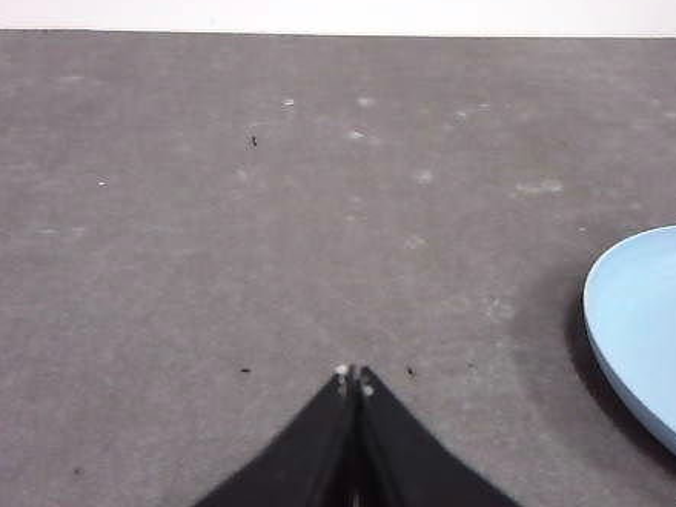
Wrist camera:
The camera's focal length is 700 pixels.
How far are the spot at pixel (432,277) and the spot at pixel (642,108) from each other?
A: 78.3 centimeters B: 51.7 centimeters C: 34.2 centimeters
C: 34.2 centimeters
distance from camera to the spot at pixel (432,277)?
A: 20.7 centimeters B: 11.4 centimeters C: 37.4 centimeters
C: 37.4 centimeters
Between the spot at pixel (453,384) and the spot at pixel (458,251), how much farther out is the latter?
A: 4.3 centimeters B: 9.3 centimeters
B: 9.3 centimeters
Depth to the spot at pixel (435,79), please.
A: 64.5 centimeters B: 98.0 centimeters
A: 64.5 centimeters
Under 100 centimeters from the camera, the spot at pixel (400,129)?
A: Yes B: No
A: Yes
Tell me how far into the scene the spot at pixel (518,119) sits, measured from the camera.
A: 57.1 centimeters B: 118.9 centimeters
A: 57.1 centimeters
